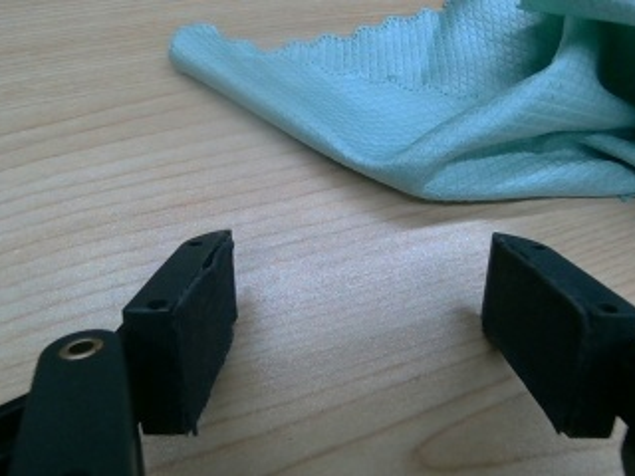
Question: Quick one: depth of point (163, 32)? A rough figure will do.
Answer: 162 millimetres

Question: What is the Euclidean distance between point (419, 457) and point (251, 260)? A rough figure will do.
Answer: 61 millimetres

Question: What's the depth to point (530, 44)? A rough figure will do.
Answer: 150 millimetres

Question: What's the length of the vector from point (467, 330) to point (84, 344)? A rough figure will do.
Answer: 82 millimetres

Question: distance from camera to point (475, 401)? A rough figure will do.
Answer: 96 millimetres

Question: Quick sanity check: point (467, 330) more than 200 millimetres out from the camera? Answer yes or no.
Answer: no

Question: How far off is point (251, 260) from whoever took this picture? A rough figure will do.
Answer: 114 millimetres

